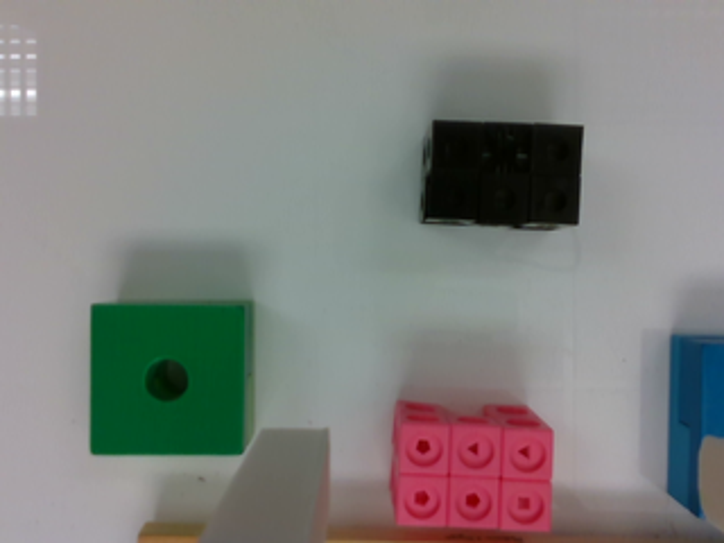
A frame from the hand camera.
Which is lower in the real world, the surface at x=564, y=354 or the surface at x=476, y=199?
the surface at x=564, y=354

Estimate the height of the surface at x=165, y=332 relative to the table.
0.029 m

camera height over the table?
0.293 m

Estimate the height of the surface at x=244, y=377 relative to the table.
0.027 m

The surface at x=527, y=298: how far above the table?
0.000 m

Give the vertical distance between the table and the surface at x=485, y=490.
0.041 m

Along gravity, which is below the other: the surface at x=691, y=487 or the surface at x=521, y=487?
the surface at x=691, y=487

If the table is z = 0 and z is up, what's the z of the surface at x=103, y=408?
0.029 m

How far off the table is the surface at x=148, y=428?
0.029 m

